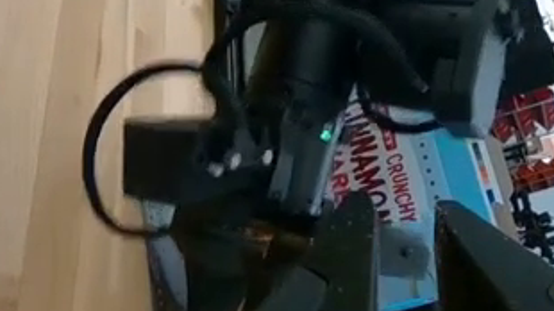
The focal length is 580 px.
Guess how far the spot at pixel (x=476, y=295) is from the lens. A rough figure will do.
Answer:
About 8 cm
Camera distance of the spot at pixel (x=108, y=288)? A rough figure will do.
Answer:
About 51 cm
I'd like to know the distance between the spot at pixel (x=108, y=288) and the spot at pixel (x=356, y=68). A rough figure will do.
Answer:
About 31 cm
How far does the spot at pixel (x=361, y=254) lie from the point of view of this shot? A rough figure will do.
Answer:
About 8 cm
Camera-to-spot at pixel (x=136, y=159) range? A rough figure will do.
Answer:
About 28 cm
